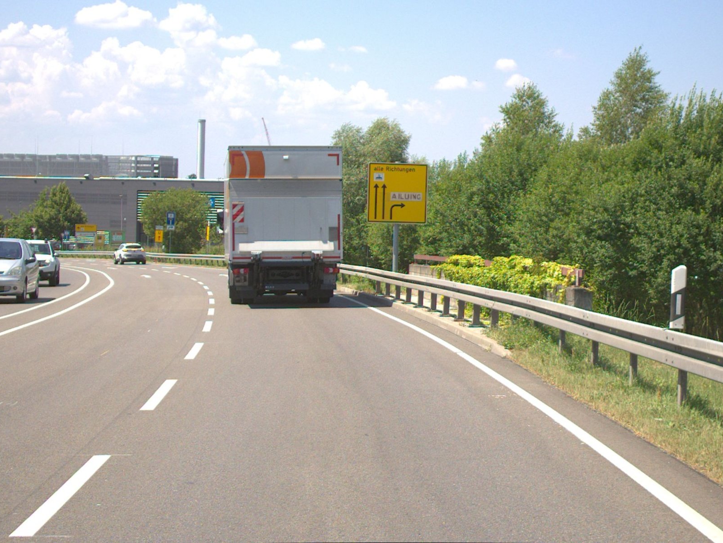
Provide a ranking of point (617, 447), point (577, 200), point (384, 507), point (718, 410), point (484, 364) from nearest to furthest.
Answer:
1. point (384, 507)
2. point (617, 447)
3. point (718, 410)
4. point (484, 364)
5. point (577, 200)

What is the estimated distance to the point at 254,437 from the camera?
11761mm

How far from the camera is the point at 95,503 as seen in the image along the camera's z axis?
29.5 feet

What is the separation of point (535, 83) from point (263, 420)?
5740 centimetres

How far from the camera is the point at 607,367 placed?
56.5ft

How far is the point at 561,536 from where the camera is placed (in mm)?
7969

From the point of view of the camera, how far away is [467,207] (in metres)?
67.6

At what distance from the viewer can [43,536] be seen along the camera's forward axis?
7.95 m

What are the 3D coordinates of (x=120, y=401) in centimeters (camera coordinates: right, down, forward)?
(-222, 119, 1433)

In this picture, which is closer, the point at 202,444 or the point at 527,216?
the point at 202,444

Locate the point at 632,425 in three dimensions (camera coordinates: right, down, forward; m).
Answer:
(2.23, 1.26, 12.69)

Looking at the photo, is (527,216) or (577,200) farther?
(527,216)

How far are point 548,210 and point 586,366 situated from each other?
4186 centimetres

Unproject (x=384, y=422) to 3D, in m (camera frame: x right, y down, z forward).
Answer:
(0.19, 1.23, 12.76)

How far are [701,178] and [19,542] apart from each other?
40.2 m

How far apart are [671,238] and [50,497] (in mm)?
38411

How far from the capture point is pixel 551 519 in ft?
27.5

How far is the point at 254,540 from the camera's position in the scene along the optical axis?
7.81 m

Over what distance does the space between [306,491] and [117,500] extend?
1.12 meters

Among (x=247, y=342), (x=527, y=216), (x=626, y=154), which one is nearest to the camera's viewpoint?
(x=247, y=342)

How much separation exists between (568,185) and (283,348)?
1524 inches

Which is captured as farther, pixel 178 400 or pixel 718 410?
pixel 178 400

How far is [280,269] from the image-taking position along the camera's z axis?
3430 cm
